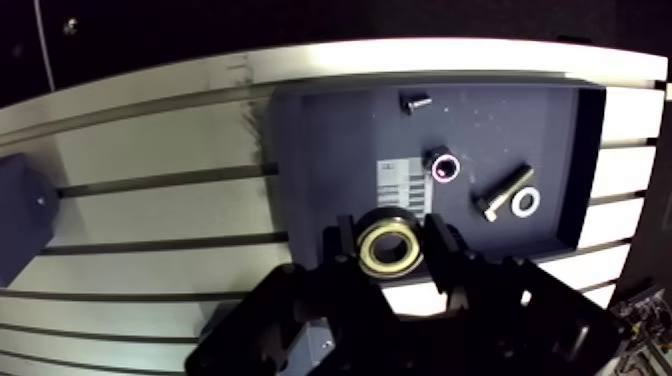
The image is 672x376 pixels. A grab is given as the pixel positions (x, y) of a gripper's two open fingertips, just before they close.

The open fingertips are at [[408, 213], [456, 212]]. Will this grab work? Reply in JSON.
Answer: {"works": false, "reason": "misses"}

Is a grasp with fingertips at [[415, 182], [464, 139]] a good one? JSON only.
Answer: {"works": true}

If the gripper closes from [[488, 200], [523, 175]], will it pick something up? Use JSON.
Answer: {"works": false, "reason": "too_narrow"}

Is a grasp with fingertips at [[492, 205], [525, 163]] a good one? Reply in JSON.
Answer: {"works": false, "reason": "finger_hits_object"}

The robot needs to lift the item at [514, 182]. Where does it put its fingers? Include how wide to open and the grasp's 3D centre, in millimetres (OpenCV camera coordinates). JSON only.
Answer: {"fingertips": [[483, 173], [505, 214]], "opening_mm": 38, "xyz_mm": [116, 2, 239]}

